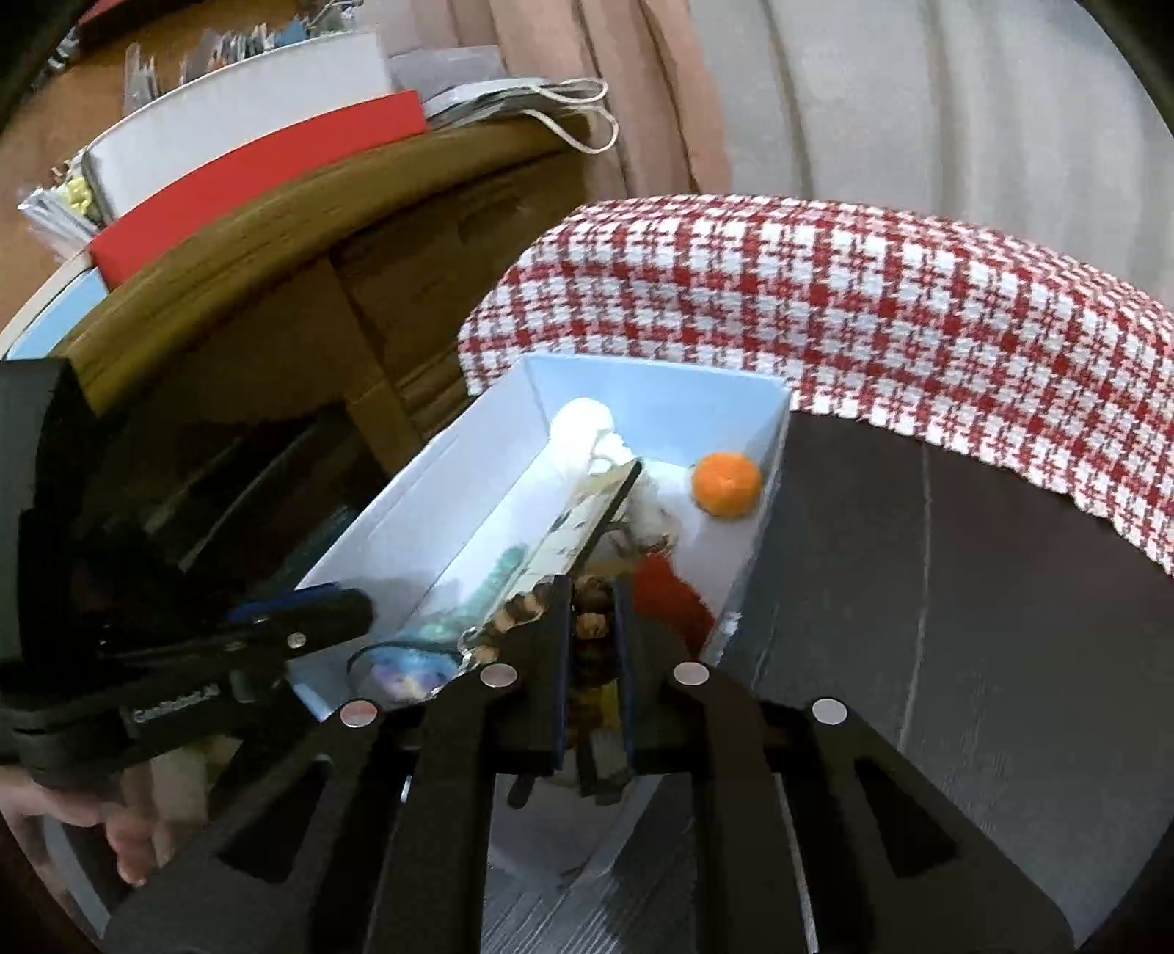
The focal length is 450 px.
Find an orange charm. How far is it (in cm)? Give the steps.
Position in the image: (727, 481)
Edge pixels: (727, 453), (727, 517)
Size in pixels = 517 - 453 = 64 px
Real size ≈ 3.1 cm
Depth = focal length · real size / size in pixels = 450 · 3.1 / 64 = 21.8 cm
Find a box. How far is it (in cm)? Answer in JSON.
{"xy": [486, 488], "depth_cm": 25.0}
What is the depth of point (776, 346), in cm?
24.6
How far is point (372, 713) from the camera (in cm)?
6.4
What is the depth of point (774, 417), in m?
0.191
